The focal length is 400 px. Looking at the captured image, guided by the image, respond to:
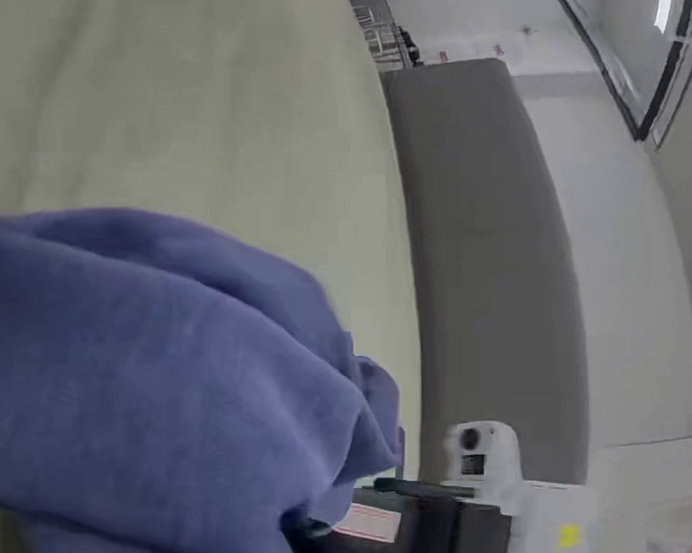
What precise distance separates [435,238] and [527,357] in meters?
0.43

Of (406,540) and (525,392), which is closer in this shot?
(406,540)

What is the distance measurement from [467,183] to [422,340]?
519mm

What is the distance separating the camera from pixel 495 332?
42.11 inches

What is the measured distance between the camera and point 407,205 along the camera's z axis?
1.28 metres

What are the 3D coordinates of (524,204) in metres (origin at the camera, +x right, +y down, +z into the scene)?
(0.559, -0.227, 1.179)

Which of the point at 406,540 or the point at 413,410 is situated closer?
the point at 406,540

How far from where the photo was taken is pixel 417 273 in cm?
118.9

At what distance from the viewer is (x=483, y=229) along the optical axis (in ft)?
3.89

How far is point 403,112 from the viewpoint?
1.40 m

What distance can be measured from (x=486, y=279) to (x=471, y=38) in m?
8.31

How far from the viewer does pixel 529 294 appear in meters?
1.08

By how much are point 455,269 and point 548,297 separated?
0.931 feet

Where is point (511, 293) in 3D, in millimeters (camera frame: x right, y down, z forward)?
(472, 34, 1097)

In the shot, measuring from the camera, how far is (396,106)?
142.1 cm

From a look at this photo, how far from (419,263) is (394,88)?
0.72 m

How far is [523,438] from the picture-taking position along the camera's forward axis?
3.124ft

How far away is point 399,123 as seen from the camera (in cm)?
139.2

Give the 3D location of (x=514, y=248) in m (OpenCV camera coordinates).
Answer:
(0.501, -0.091, 1.140)

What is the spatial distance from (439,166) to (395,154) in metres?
0.15
